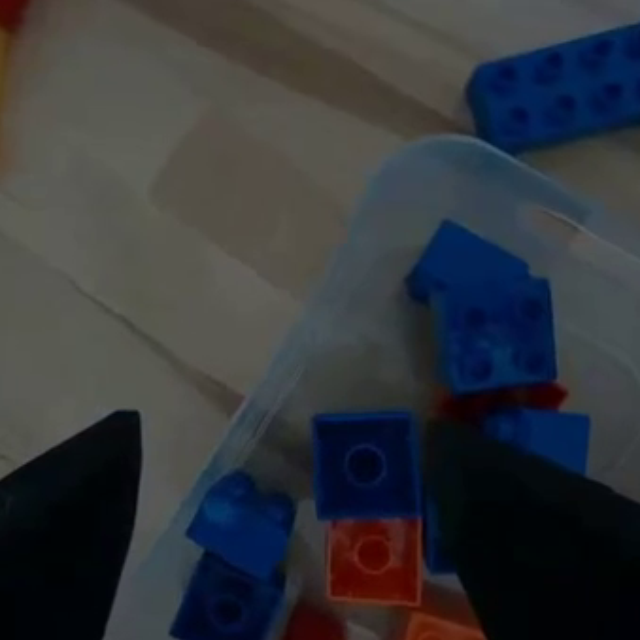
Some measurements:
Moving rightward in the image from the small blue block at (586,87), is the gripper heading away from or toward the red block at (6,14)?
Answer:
away from
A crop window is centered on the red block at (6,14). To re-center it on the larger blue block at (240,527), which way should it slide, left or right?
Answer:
right
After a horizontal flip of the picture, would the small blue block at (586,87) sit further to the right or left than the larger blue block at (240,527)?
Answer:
left
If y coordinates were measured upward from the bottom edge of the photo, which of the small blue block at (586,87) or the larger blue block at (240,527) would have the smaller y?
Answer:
the larger blue block
